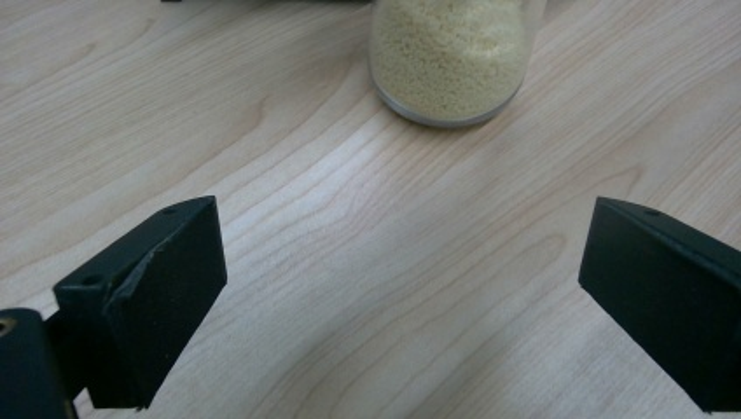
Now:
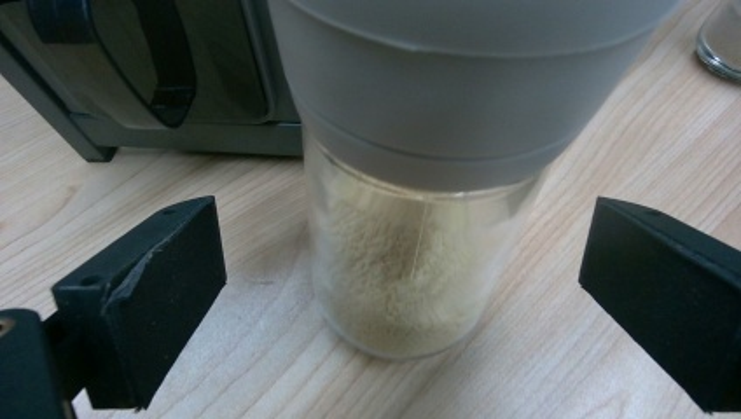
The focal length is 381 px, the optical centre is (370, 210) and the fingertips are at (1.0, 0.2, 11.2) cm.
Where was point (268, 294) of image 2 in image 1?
[325, 92]
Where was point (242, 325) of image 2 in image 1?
[301, 114]
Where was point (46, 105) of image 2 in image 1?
out of view
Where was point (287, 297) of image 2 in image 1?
[343, 94]
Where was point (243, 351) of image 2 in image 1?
[306, 129]
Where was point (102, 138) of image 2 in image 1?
out of view
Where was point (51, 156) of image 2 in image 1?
out of view
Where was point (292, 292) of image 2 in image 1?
[347, 90]
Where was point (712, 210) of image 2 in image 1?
[726, 52]
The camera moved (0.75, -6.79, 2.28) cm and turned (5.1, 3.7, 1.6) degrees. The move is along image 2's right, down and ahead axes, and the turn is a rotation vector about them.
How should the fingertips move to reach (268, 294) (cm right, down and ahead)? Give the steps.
Same point in image 1: (325, 92)
Lens distortion: small
Corrected for the turn = (325, 92) rotated by (-5.1, -3.7, -1.6) degrees = (298, 129)
Disparity in y = 129 − 294 = -165 px
Pixels from centre = 129 − 210 = -81 px
Depth = (focal length × move down − pixels from centre × move ahead) ÷ disparity = (381 × (-6.79) − (-81) × 2.28) ÷ (-165) = (-2586.99 − (-184.68)) ÷ (-165) = -2402.31 ÷ (-165) = 14.6 cm
Right of the camera = (x − centre x) × depth ÷ focal length = (268 − 370) × 14.6 ÷ 381 = -3.9 cm
Down from the camera = (y − centre y) × depth ÷ focal length = (294 − 210) × 14.6 ÷ 381 = 3.2 cm
Offset = (right, down, depth) − fingertips = (-3.9, 3.2, 14.6) − (1.0, 0.2, 11.2) = (-4.9, 3.0, 3.4) cm
Between the fingers? no
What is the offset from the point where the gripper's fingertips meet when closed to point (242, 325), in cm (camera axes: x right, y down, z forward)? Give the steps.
Same point in image 1: (301, 114)
Lens distortion: small
Corrected for the turn = (301, 114) rotated by (-5.1, -3.7, -1.6) degrees = (275, 151)
Disparity in y = 151 − 325 = -174 px
Pixels from centre = 151 − 210 = -59 px
Depth = (focal length × move down − pixels from centre × move ahead) ÷ disparity = (381 × (-6.79) − (-59) × 2.28) ÷ (-174) = (-2586.99 − (-134.52)) ÷ (-174) = -2452.47 ÷ (-174) = 14.1 cm
Right of the camera = (x − centre x) × depth ÷ focal length = (242 − 370) × 14.1 ÷ 381 = -4.7 cm
Down from the camera = (y − centre y) × depth ÷ focal length = (325 − 210) × 14.1 ÷ 381 = 4.3 cm
Offset = (right, down, depth) − fingertips = (-4.7, 4.3, 14.1) − (1.0, 0.2, 11.2) = (-5.7, 4.1, 2.9) cm
Between the fingers? no
